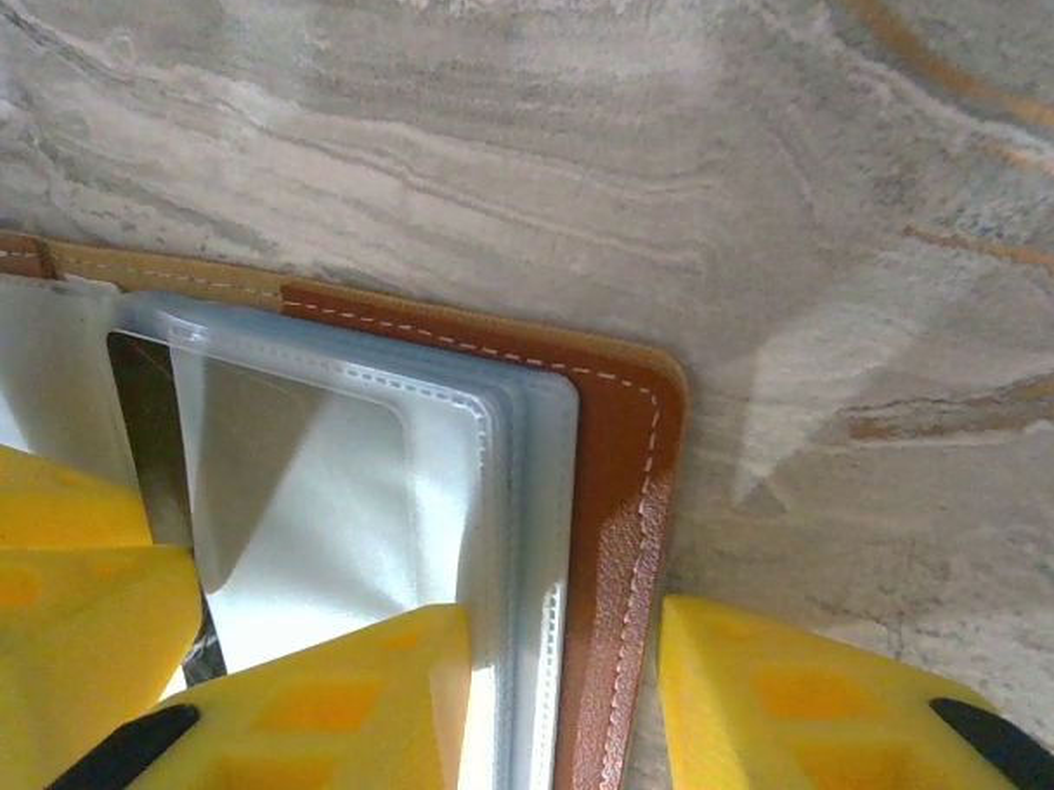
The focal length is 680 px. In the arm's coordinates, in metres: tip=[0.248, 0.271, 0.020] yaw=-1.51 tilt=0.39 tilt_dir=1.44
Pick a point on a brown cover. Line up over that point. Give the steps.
Brown cover: at (630, 383)
Spot straight below the gripper: (564, 631)
Gap right in the picture ≈ 0.007 m
Gap up in the picture ≈ 0.037 m
Picture right, in the arm's axes = (cos(yaw), sin(yaw)) = (cos(-1.51), sin(-1.51)) = (0.061, -0.998)
Picture up, in the arm's axes = (-sin(yaw), cos(yaw)) = (0.998, 0.061)
Move = gap right × picture right + gap up × picture up = 0.007 × (0.061, -0.998) + 0.037 × (0.998, 0.061) = (0.037, -0.005) m
Goal = tip + move = (0.248, 0.271) + (0.037, -0.005) = (0.285, 0.266) m
Distance to move = √(0.037² + (-0.005)²) = 0.037 m
Already lined up (within 0.02 m)? 0.037 ≥ 0.02, so no
